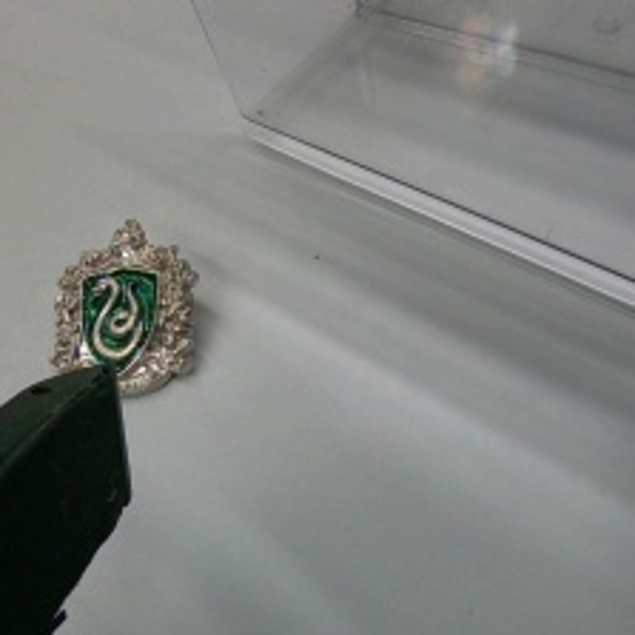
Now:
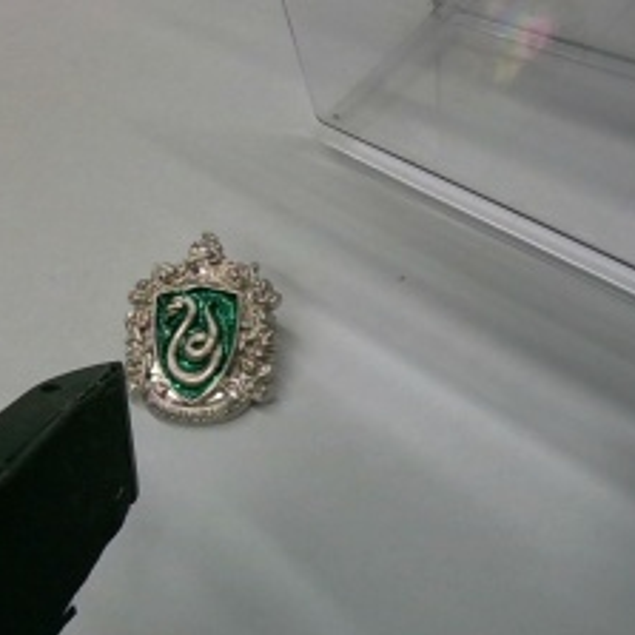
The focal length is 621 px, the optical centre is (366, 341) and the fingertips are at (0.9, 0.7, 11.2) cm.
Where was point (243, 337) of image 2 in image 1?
[162, 314]
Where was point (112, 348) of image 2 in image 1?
[47, 332]
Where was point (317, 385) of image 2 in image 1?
[236, 357]
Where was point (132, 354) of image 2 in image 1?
[61, 335]
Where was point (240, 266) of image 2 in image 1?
[160, 248]
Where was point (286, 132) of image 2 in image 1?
[217, 130]
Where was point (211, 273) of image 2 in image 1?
[133, 256]
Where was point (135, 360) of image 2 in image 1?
[64, 340]
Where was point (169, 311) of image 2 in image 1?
[94, 293]
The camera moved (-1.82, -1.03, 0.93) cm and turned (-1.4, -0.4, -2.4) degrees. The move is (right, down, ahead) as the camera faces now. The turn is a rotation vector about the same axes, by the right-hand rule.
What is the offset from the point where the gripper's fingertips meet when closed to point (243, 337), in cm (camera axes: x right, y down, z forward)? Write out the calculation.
Match in image 1: (162, 314)
Lens distortion: small
Corrected for the turn = (162, 314) rotated by (1.4, 0.4, 2.4) degrees = (168, 290)
Parallax in x = 168 - 243 = -75 px
Pixels from centre = 168 - 366 = -198 px
Depth = (focal length * move right - pixels from centre * move ahead) / parallax = (621 * (-1.82) - (-198) * 0.93) / (-75) = (-1130.22 - (-184.14)) / (-75) = -946.08 / (-75) = 12.6 cm
Right of the camera = (x - centre x) * depth / focal length = (243 - 366) * 12.6 / 621 = -2.5 cm
Down from the camera = (y - centre y) * depth / focal length = (337 - 341) * 12.6 / 621 = -0.1 cm
Offset = (right, down, depth) - fingertips = (-2.5, -0.1, 12.6) - (0.9, 0.7, 11.2) = (-3.4, -0.8, 1.4) cm
Between the fingers? no
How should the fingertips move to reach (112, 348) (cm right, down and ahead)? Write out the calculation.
Match in image 1: (47, 332)
Lens distortion: small
Corrected for the turn = (47, 332) rotated by (1.4, 0.4, 2.4) degrees = (53, 304)
Parallax in x = 53 - 112 = -59 px
Pixels from centre = 53 - 366 = -313 px
Depth = (focal length * move right - pixels from centre * move ahead) / parallax = (621 * (-1.82) - (-313) * 0.93) / (-59) = (-1130.22 - (-291.09)) / (-59) = -839.13 / (-59) = 14.2 cm
Right of the camera = (x - centre x) * depth / focal length = (112 - 366) * 14.2 / 621 = -5.8 cm
Down from the camera = (y - centre y) * depth / focal length = (348 - 341) * 14.2 / 621 = 0.2 cm
Offset = (right, down, depth) - fingertips = (-5.8, 0.2, 14.2) - (0.9, 0.7, 11.2) = (-6.7, -0.5, 3.0) cm
Between the fingers? no
